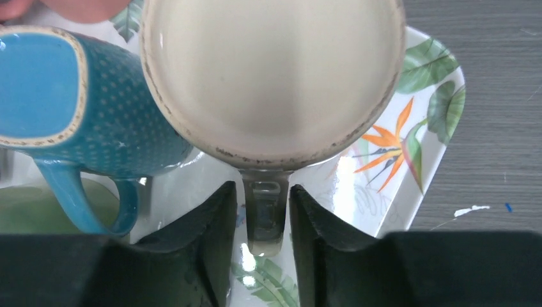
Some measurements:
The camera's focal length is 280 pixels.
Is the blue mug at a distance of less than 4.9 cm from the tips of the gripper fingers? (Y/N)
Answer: N.
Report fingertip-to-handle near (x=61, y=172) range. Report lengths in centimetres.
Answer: 9.6
